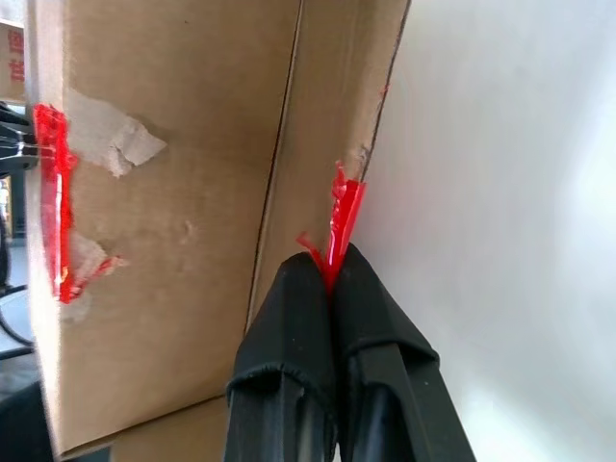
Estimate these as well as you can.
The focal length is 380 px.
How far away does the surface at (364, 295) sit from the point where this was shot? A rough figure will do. It's roughly 7 cm from the lens.
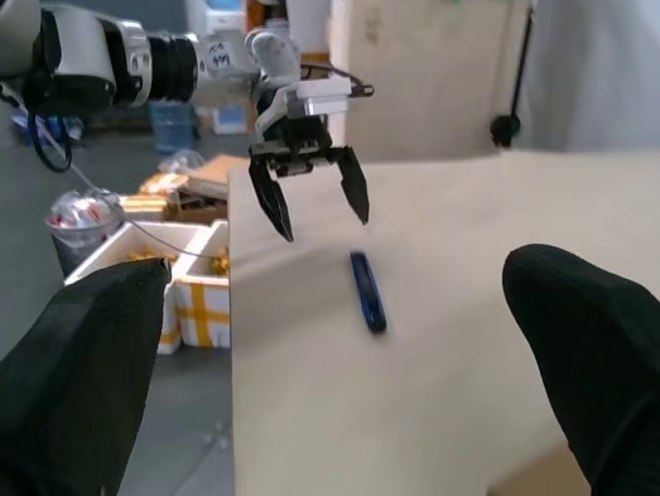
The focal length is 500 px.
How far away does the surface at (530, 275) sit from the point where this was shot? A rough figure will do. It's roughly 9 cm from the lens.
